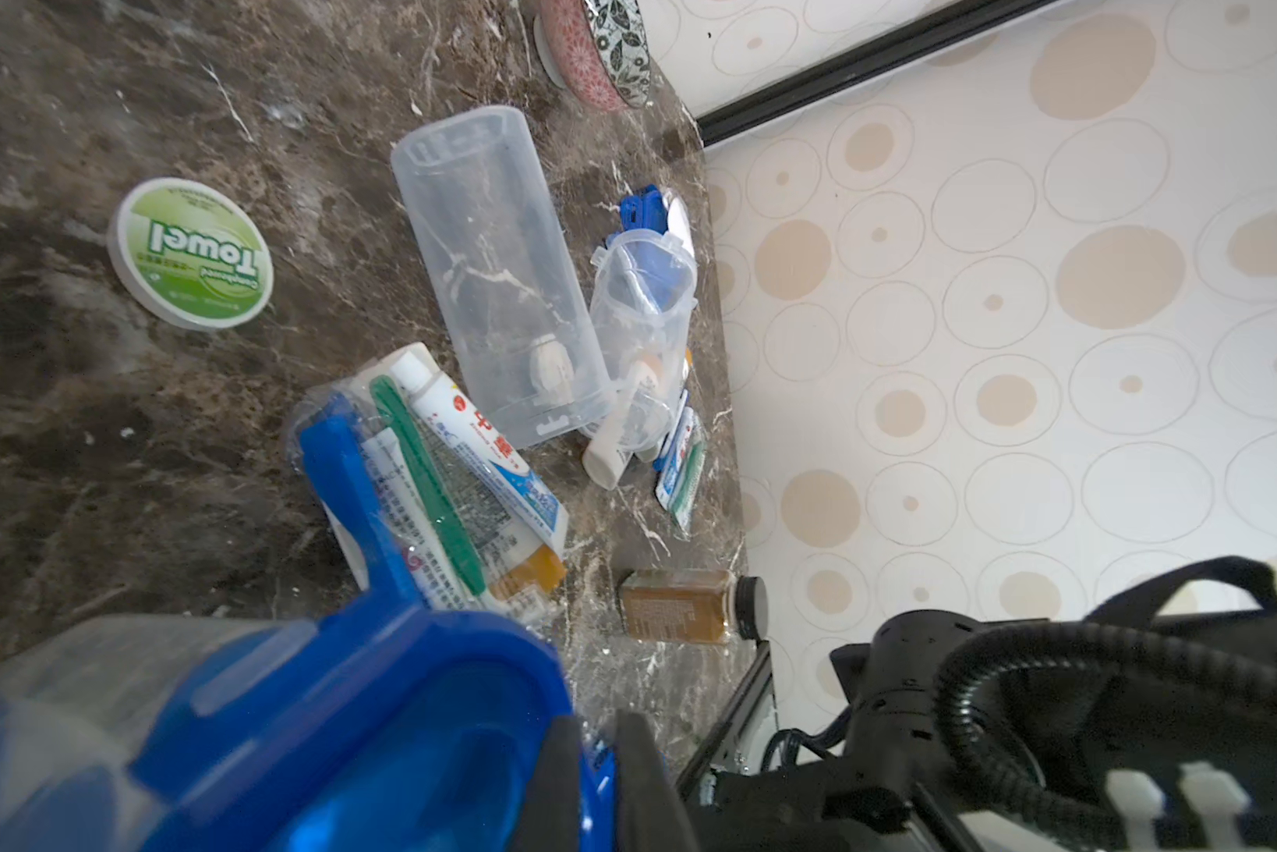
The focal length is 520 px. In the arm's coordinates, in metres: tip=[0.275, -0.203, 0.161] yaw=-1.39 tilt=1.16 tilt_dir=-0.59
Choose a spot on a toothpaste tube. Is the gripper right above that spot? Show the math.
Toothpaste tube: pixel (442, 406)
Spot straight below the gripper: (202, 674)
Gap right in the image ≈ 0.046 m
Gap up in the image ≈ 0.090 m
Image right, in the arm's axes = (cos(yaw), sin(yaw)) = (cos(-1.39), sin(-1.39)) = (0.180, -0.984)
Image up, in the arm's axes = (-sin(yaw), cos(yaw)) = (0.984, 0.180)
Move = gap right × image right + gap up × image up = 0.046 × (0.180, -0.984) + 0.090 × (0.984, 0.180) = (0.097, -0.029) m
Goal = tip + move = (0.275, -0.203) + (0.097, -0.029) = (0.372, -0.232) m
Distance to move = √(0.097² + (-0.029)²) = 0.101 m
Lined up (within 0.02 m)? 0.101 ≥ 0.02, so no
